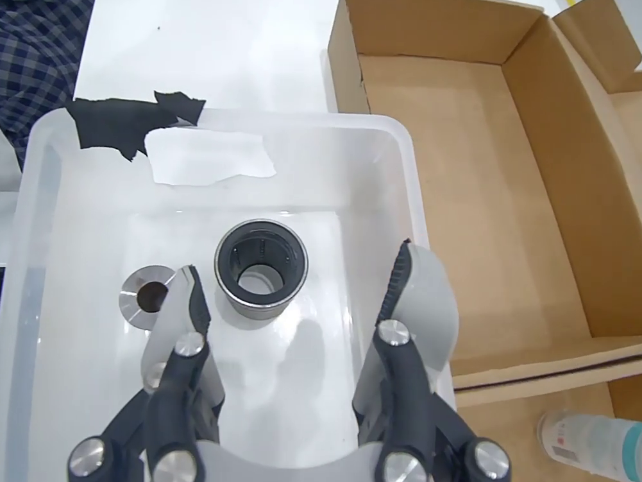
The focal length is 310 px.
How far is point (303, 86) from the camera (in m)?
0.29
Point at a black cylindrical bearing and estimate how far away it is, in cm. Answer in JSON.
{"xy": [264, 251], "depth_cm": 19.4}
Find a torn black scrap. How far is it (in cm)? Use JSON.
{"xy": [113, 122], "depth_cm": 15.3}
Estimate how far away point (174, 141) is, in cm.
16.8
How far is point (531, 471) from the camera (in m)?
0.22
